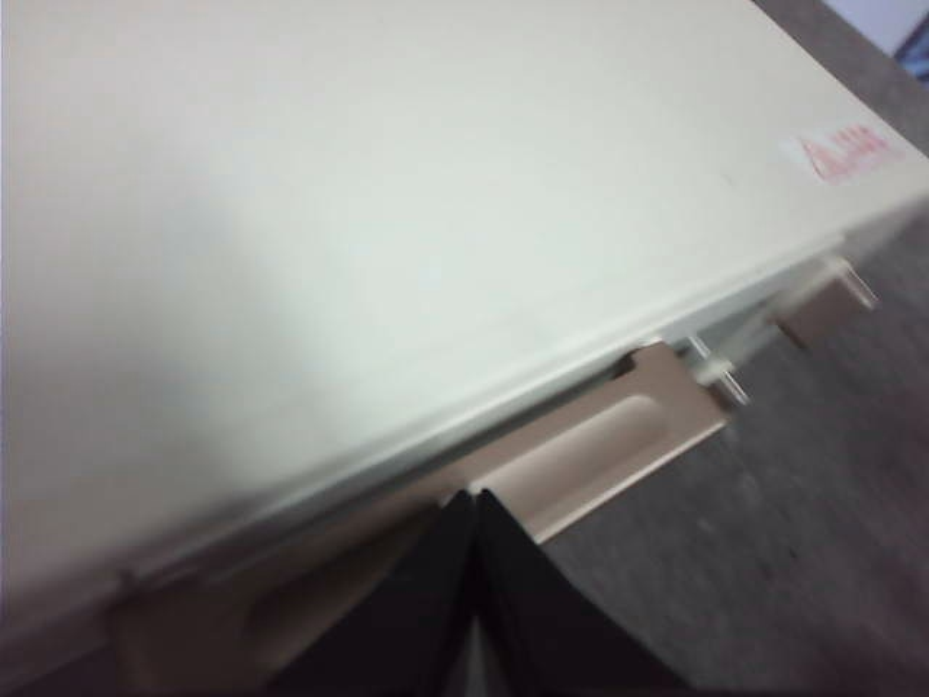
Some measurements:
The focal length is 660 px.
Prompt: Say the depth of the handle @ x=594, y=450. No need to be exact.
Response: 14 centimeters

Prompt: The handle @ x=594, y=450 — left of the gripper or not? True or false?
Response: false

